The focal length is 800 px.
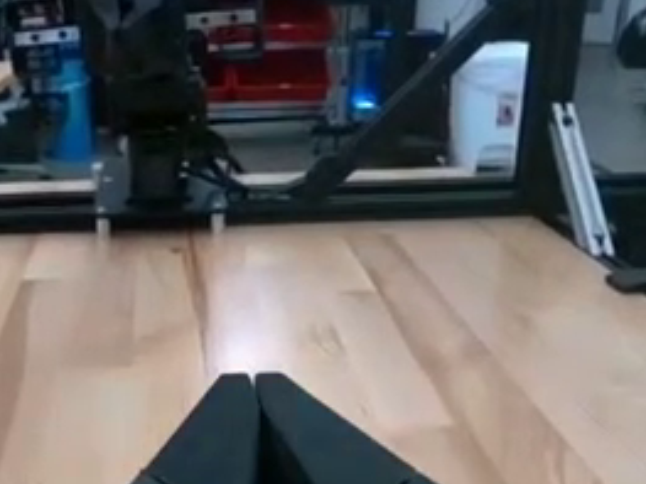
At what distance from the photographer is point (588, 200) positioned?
74.2cm

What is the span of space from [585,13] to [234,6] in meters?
0.34

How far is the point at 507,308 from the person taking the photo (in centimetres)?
60.6

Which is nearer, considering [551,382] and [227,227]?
[551,382]

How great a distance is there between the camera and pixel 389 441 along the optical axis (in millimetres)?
434

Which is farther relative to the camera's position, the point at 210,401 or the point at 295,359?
the point at 295,359

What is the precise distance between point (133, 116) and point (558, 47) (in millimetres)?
383

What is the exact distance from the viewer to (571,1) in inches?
29.38

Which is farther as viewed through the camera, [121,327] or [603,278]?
[603,278]

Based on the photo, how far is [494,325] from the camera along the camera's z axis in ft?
1.89

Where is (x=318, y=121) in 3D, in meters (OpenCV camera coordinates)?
(-0.042, -0.560, 3.811)

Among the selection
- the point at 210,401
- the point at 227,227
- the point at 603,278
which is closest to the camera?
the point at 210,401

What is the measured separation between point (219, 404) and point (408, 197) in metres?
0.72

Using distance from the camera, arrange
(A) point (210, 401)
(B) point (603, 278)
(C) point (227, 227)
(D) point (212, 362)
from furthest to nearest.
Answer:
(C) point (227, 227) → (B) point (603, 278) → (D) point (212, 362) → (A) point (210, 401)

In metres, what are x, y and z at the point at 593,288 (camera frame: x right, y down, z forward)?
(0.201, 0.037, 0.649)

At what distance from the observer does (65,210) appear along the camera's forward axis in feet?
2.44

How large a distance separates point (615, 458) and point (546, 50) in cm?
43.4

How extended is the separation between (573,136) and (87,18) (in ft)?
1.46

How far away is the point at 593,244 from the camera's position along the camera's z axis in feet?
2.38

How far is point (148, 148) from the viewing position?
726 millimetres

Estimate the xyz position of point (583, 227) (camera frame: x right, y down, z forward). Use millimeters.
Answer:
(220, -11, 738)

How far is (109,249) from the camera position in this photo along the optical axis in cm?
69.1

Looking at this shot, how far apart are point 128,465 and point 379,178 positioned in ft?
1.69
